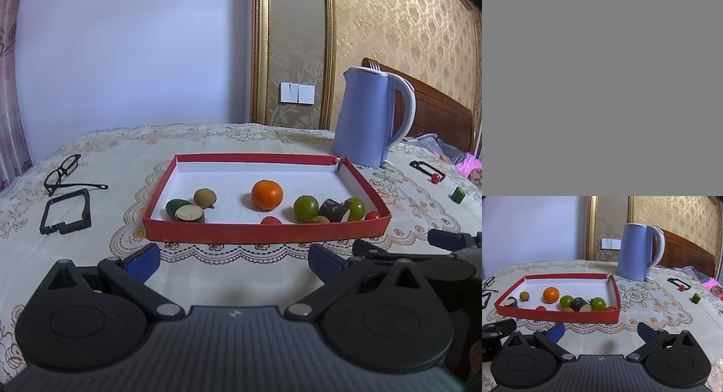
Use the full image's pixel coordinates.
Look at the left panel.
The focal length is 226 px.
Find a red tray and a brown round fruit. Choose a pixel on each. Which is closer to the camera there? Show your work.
Red tray: pixel (265, 234), depth ≈ 24.0 cm
Brown round fruit: pixel (205, 198), depth ≈ 29.4 cm
Comparison: 24.0 < 29.4
Closer: red tray
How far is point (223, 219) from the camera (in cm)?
28.8
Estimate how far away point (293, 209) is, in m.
0.309
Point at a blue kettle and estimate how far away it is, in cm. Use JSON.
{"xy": [372, 118], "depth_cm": 41.5}
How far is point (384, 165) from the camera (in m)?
0.480
